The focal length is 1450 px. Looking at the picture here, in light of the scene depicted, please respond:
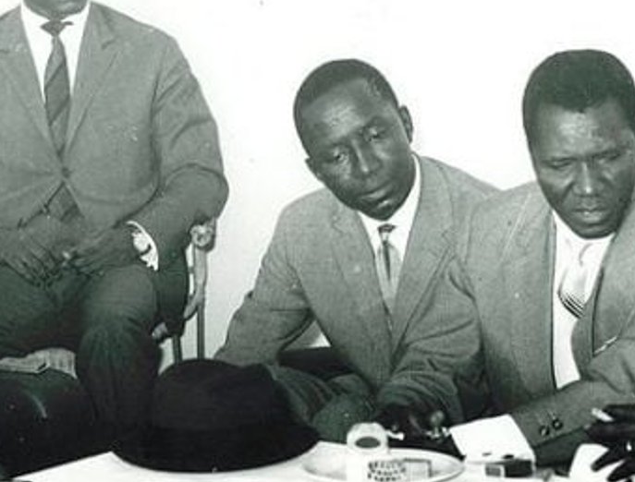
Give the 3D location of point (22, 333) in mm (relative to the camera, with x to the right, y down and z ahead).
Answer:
(-833, 263, 4116)

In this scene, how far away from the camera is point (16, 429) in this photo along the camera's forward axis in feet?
13.1

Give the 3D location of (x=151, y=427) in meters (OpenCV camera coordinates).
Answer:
(-0.35, 0.39, 3.01)

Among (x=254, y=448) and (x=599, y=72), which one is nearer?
(x=254, y=448)

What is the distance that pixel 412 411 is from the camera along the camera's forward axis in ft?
12.5

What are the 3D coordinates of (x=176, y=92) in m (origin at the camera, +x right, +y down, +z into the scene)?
(-0.42, -0.44, 4.29)

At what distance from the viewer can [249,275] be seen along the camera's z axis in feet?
14.1

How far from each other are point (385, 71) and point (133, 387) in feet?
3.83

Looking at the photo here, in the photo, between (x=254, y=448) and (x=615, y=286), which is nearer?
(x=254, y=448)

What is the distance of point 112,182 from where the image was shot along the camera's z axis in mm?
4231

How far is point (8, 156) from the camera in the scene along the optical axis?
413cm

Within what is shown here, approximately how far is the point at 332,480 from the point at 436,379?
1.26 meters

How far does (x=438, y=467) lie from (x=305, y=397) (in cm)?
132

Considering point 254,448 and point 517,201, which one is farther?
point 517,201

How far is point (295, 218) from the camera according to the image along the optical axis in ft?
13.8

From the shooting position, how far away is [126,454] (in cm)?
295

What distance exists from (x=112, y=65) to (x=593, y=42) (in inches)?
56.2

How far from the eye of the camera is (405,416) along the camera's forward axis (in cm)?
373

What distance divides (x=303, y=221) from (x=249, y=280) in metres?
0.26

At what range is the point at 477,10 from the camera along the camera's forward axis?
12.5 ft

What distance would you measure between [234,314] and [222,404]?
1.33 m
